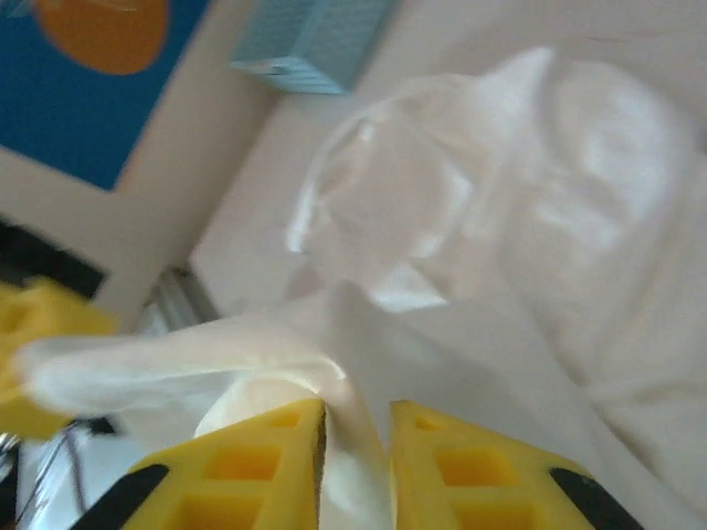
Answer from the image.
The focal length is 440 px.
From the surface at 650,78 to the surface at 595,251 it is 12.9 cm.
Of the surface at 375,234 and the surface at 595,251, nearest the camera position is the surface at 595,251.
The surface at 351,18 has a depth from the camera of 48.1 cm.
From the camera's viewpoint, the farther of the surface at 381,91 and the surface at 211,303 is the surface at 211,303.
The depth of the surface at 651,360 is 21.5 cm.
